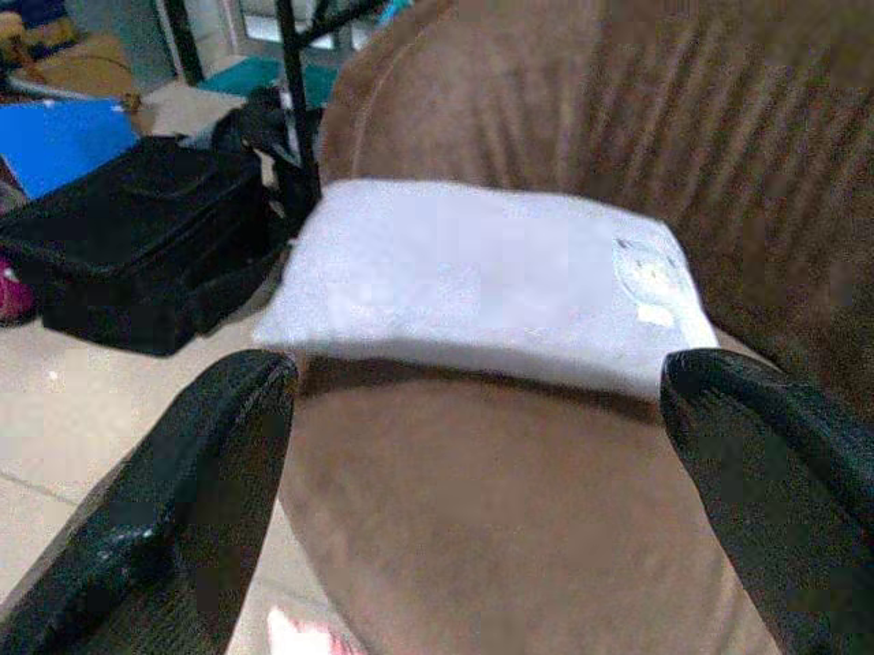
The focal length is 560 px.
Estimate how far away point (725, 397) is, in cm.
8.3
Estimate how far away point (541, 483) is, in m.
0.48
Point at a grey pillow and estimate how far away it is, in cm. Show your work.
Pixel: (478, 280)
Endpoints: (290, 256), (703, 311)
Size in the image = √((703 − 290)² + (311 − 256)²) = 417 px
True size ≈ 38.4 cm
Depth = focal length × true size ÷ size in the image = 560 × 38.4 ÷ 417 = 51.6 cm
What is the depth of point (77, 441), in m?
0.97
